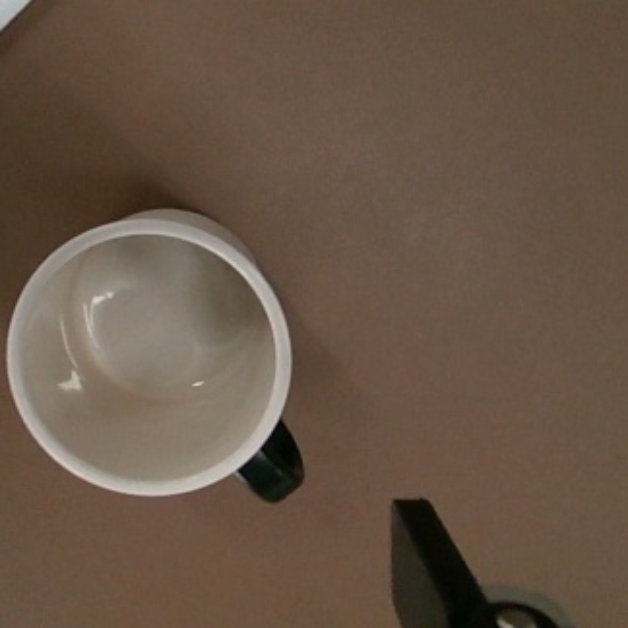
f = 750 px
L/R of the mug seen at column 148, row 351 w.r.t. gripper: left
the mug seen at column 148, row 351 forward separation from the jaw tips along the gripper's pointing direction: 0.170 m
